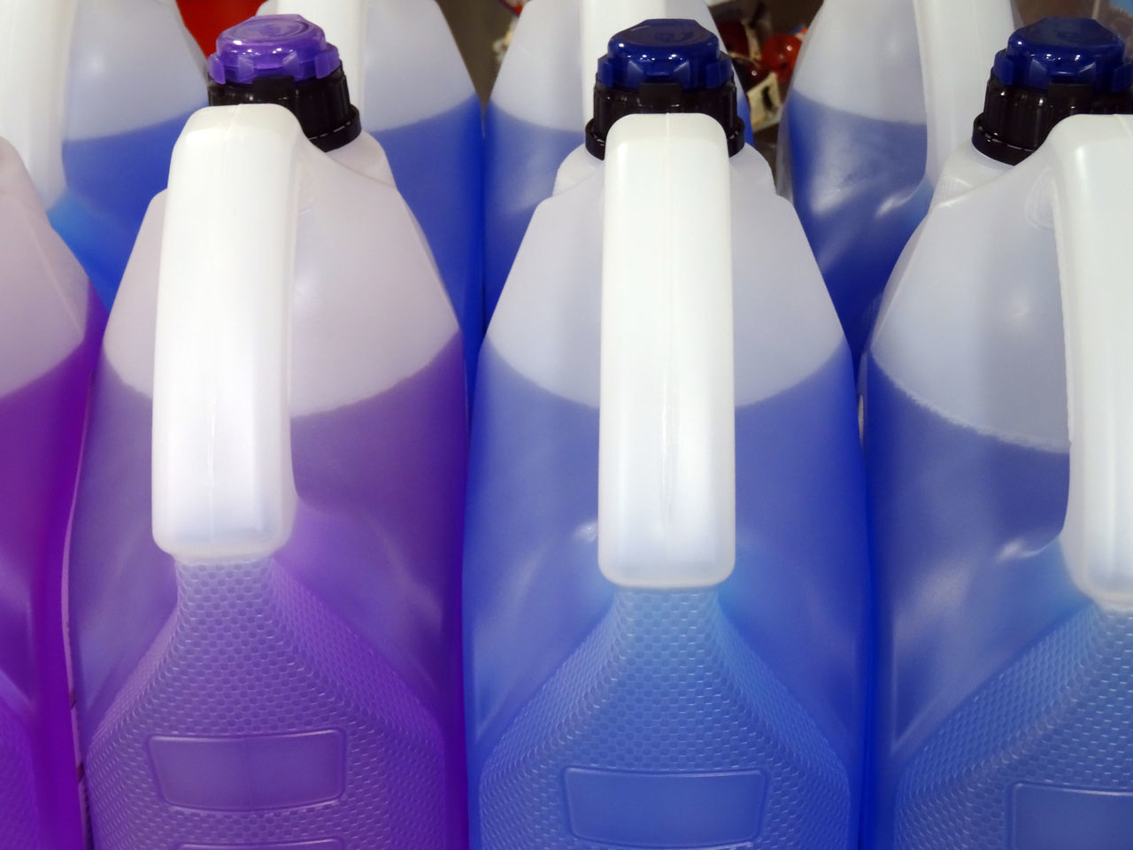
[request] Distance of the purple screw cap seen at x=272, y=51 from the lens? Round it.
[reply] 65 centimetres
[request] Compute the norm of the vector from the dark blue cap seen at x=666, y=57 to the white bottle handle seen at x=666, y=356. Round it.
[reply] 14 centimetres
[request] Estimate, in the real 3D scene, the distance from the point at x=35, y=691 to the point at x=81, y=196. Round it.
[reply] 24 centimetres
[request] Of the two, the dark blue cap seen at x=666, y=57 and the white bottle handle seen at x=666, y=356, which is closest to the camera?
[reply] the white bottle handle
[request] Report the depth value at the blank label area seen at x=250, y=769. Round it.
[reply] 60 centimetres
[request] Find which of the point at x=81, y=196 and the point at x=35, y=691 lies farther from the camera.
[reply] the point at x=81, y=196
[request] I need to know: is the point at x=560, y=454 over 50 centimetres from the camera?
[reply] yes
[request] More than 29 centimetres between the camera and the point at x=1036, y=649?
[reply] yes
